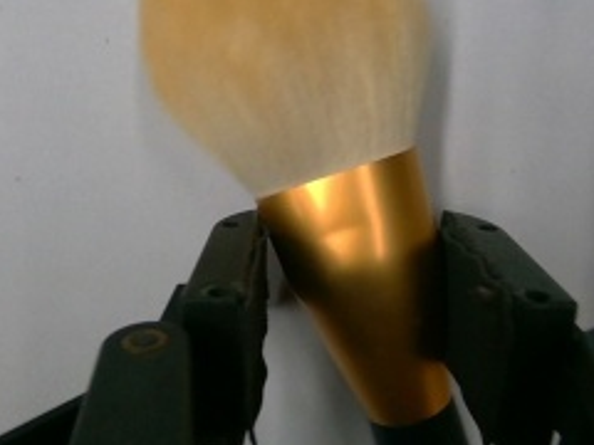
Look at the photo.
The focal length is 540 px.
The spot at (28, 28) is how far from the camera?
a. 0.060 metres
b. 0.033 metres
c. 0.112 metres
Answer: c.
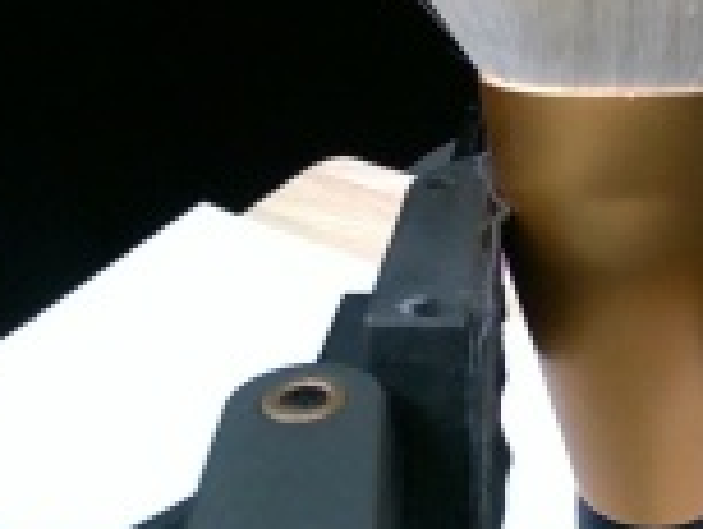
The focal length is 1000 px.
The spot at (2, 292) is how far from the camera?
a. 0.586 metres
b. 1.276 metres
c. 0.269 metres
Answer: b.
